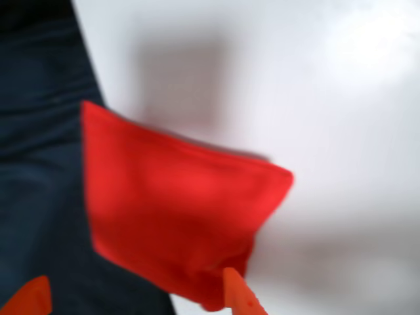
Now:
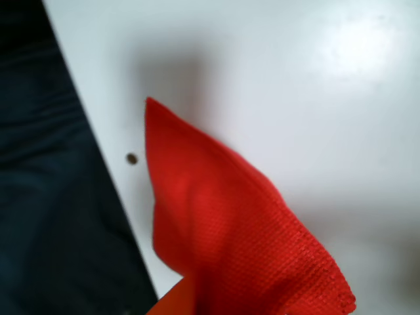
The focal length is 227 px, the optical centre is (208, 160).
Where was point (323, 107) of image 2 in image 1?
[406, 94]
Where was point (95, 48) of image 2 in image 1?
[110, 18]
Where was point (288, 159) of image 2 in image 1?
[352, 160]
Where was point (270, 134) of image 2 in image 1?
[331, 129]
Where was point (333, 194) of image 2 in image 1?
[404, 205]
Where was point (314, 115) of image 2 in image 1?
[394, 104]
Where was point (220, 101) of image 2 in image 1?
[268, 85]
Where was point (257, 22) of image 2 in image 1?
out of view
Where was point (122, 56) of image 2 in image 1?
[144, 28]
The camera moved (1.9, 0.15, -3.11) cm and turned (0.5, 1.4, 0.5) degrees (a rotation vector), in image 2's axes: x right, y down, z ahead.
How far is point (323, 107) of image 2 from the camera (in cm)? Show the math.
In image 1: (406, 94)
Lens distortion: small
Without the rotation = (406, 94) rotated by (-0.5, -1.4, -0.5) degrees = (395, 96)
Shift in x = 395 - 323 = 72 px
Pixels from centre = 395 - 208 = 187 px
Depth = (focal length * move right - pixels from centre * move ahead) / shift = (227 * 1.9 - 187 * (-3.11)) / 72 = (431.3 - (-581.57)) / 72 = 1012.87 / 72 = 14.1 cm
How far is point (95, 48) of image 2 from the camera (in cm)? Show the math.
In image 1: (110, 18)
Lens distortion: small
Without the rotation = (110, 18) rotated by (-0.5, -1.4, -0.5) degrees = (103, 20)
Shift in y = 20 - 48 = -28 px
Pixels from centre = 20 - 160 = -140 px
Depth = (focal length * move down - pixels from centre * move ahead) / shift = (227 * 0.15 - (-140) * (-3.11)) / (-28) = (34.05 - 435.4) / (-28) = -401.35 / (-28) = 14.3 cm
